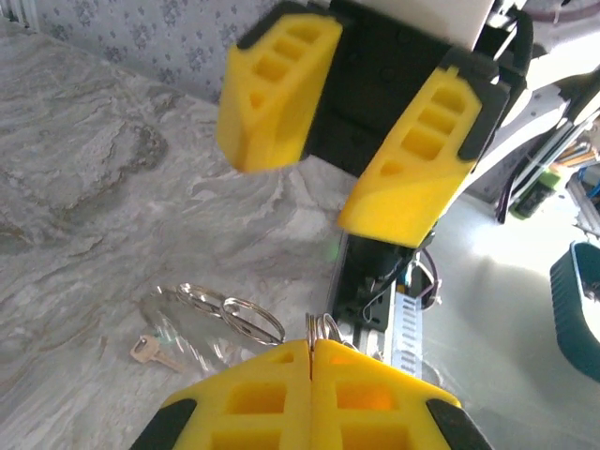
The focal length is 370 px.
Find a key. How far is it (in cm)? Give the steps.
Pixel: (146, 349)
Edges: (137, 343), (180, 373)
Span in the image = sqrt((180 - 137)^2 + (373 - 343)^2) = 52 px
Physical span ≈ 5.1 cm
Depth = focal length * physical span / span in the image = 370 * 5.1 / 52 = 36.3 cm
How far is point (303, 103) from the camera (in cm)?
12.6
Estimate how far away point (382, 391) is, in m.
0.070
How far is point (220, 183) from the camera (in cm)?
53.8
